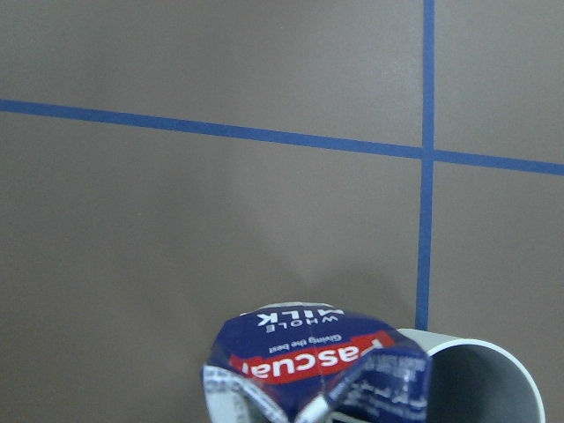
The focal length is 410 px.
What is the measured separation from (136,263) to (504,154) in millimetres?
310

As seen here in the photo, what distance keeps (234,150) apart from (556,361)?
30.2 cm

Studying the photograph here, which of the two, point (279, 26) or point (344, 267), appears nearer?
point (344, 267)

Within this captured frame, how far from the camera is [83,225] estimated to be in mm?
309

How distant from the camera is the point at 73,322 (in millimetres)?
297

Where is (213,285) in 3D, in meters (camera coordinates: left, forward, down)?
(0.052, 0.309, 0.054)

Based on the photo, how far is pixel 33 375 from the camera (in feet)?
0.949

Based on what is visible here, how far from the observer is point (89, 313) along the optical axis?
0.299 m

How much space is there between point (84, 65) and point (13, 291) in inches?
7.19

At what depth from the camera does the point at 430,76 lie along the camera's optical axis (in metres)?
0.351

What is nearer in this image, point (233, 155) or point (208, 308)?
point (208, 308)

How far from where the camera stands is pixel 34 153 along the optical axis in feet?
1.035

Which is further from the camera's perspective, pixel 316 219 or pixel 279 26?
pixel 279 26

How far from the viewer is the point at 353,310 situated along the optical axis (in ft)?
1.025

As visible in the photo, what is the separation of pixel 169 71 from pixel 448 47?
9.41 inches

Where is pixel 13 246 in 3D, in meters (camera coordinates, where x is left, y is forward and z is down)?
(0.199, 0.303, 0.024)

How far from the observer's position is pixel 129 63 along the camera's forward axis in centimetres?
33.3

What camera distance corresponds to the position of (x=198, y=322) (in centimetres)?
30.4

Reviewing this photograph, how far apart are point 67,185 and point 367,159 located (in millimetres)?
236

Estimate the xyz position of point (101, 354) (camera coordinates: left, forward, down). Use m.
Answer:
(0.130, 0.295, 0.101)
